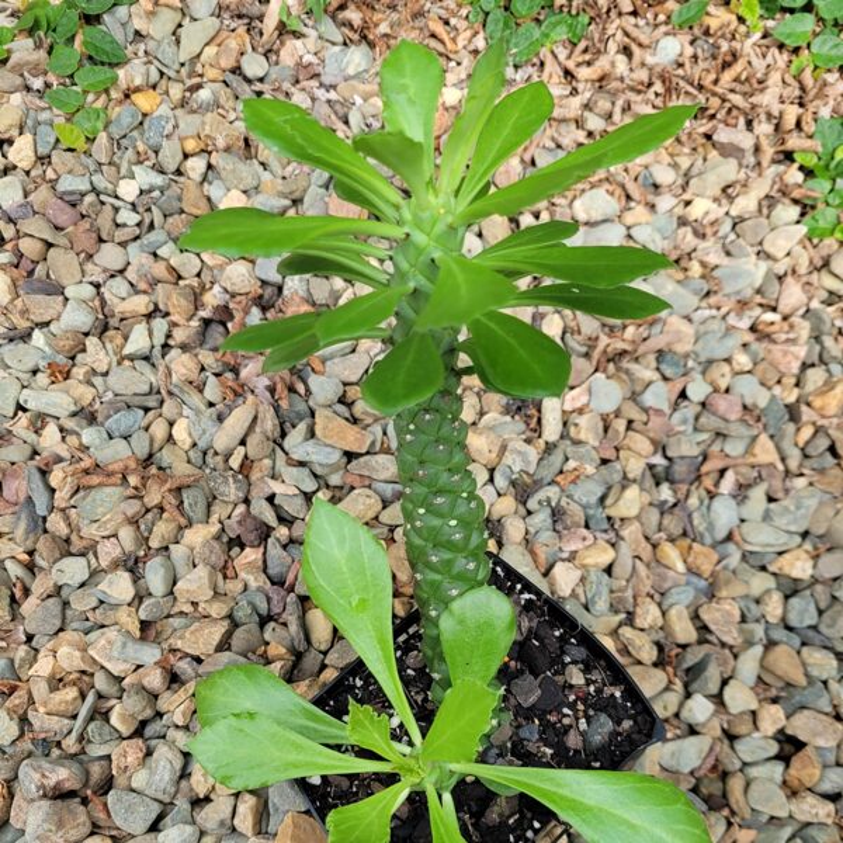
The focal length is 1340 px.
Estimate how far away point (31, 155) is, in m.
0.710
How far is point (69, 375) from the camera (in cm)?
65.0
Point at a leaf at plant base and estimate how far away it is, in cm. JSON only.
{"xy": [356, 595], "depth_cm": 48.2}
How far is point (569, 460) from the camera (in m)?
0.658
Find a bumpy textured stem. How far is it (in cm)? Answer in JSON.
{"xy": [440, 513], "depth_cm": 45.7}
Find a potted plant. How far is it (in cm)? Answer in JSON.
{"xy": [430, 441], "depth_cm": 44.3}
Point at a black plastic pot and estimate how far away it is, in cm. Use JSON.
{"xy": [520, 689], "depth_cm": 54.2}
